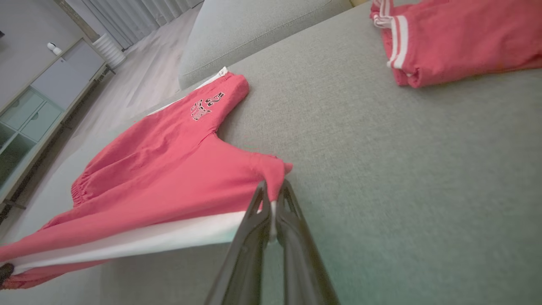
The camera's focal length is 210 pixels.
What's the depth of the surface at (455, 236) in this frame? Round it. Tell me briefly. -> In camera coordinates, the surface at (455, 236) has a depth of 15 centimetres.
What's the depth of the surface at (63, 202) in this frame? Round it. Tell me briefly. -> In camera coordinates, the surface at (63, 202) has a depth of 39 centimetres.
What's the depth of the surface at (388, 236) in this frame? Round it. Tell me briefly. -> In camera coordinates, the surface at (388, 236) has a depth of 16 centimetres.
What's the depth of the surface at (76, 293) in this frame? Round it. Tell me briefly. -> In camera coordinates, the surface at (76, 293) has a depth of 26 centimetres.
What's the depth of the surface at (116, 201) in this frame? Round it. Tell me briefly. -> In camera coordinates, the surface at (116, 201) has a depth of 24 centimetres.
